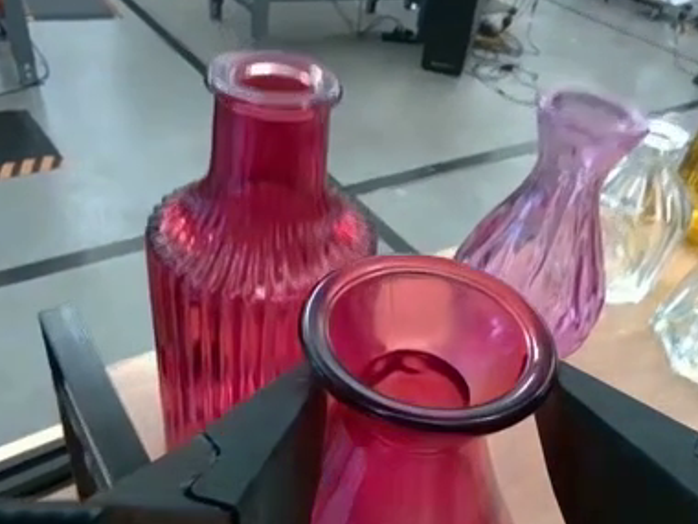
To avoid crossing, the arm entering from the image's left edge should take which object, the pink vase located at 535,241 or the red vase located at 248,232?
Answer: The red vase
If the robot grabbed at the view's centre and missed the pink vase located at 535,241, on which side of the pink vase located at 535,241 did that attempt land, right or left?
Answer: Left
Assuming identical actual sizes, which would cover fewer pixels: the red vase located at 248,232 or the pink vase located at 535,241?
Answer: The pink vase
